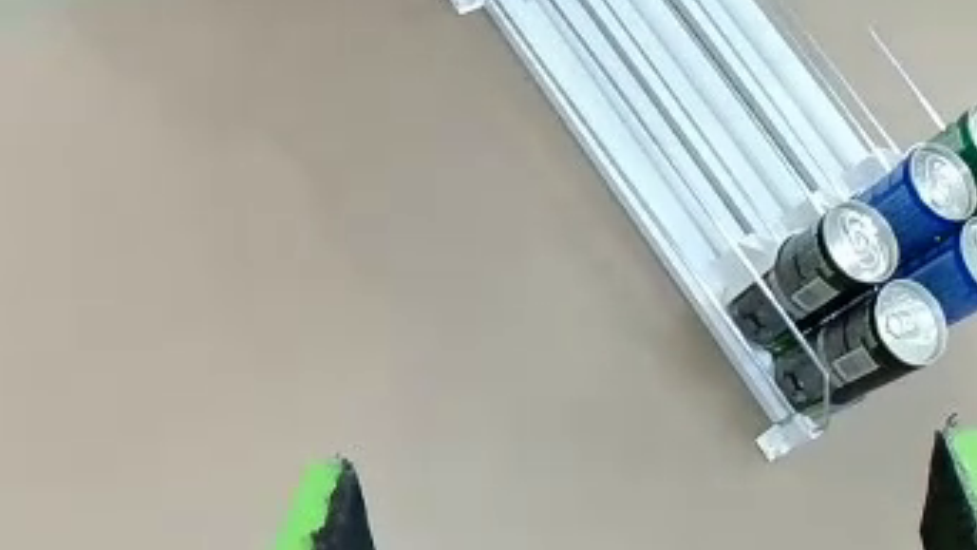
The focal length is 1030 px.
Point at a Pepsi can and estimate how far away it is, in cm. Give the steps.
Position in the image: (924, 198)
Endpoints: (893, 169), (949, 233)
Size in pixels = sqrt((949 - 893)^2 + (233 - 169)^2) = 85 px
Actual size: about 5.2 cm
Distance from the camera = focal length * actual size / size in pixels = 1030 * 5.2 / 85 = 63.0 cm
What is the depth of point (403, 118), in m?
0.640
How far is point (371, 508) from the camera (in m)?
0.529
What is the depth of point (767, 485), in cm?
62.6
